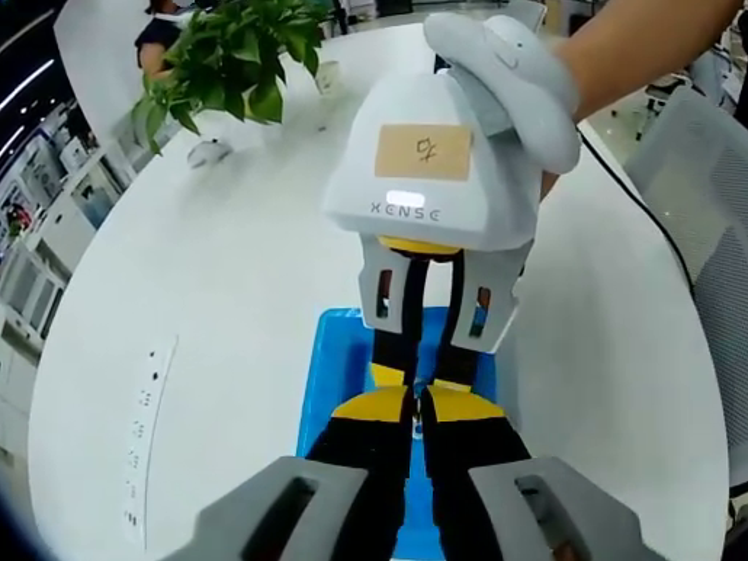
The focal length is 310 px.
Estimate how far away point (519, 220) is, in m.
0.087
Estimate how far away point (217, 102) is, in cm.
34.2
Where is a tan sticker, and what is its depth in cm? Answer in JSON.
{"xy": [414, 151], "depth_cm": 7.7}
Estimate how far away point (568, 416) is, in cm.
18.7
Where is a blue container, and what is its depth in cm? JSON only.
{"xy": [340, 366], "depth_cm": 22.2}
